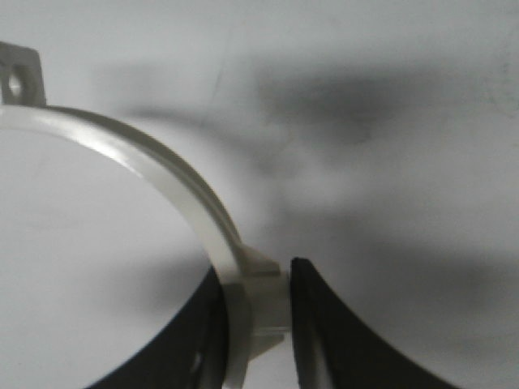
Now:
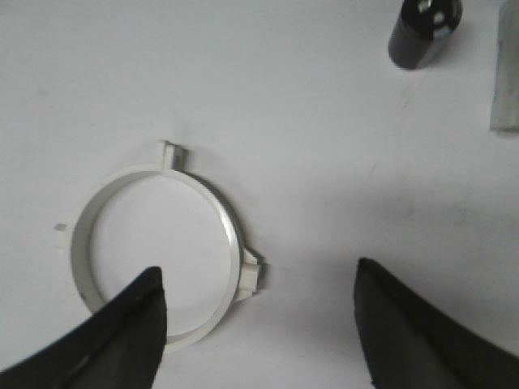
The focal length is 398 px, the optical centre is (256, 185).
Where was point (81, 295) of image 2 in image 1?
out of view
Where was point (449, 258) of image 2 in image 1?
[351, 204]
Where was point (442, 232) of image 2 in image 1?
[335, 168]
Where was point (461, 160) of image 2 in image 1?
[346, 50]
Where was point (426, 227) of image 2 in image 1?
[312, 165]
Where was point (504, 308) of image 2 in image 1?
[435, 256]
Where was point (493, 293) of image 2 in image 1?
[417, 240]
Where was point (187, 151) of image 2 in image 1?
out of view
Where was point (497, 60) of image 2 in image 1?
out of view
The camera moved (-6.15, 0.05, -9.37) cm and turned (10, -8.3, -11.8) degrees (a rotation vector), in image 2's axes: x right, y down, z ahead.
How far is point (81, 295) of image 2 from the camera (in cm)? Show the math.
Match in image 1: out of view, so can't triangulate
Estimated depth ≈ 26.2 cm
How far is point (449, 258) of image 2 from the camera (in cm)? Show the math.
Match in image 1: (351, 204)
Lens distortion: small
Without the rotation = (351, 204) rotated by (-10, 8.3, 11.8) degrees = (404, 304)
Shift in y = 304 - 258 = 46 px
Pixels from centre = 304 - 185 = 119 px
Depth = (focal length · move down - pixels from centre · move ahead) / shift = (398 · 0.05 - 119 · (-9.37)) / 46 = (19.9 - (-1115.03)) / 46 = 1134.93 / 46 = 24.7 cm
